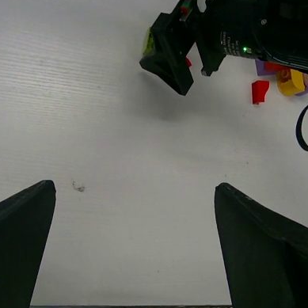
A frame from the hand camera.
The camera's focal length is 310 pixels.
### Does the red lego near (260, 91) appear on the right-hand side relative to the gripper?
Yes

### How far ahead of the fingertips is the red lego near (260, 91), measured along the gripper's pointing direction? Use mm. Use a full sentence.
Moving straight along its axis, the tool tip reaches the level of the red lego near (260, 91) after 263 millimeters.

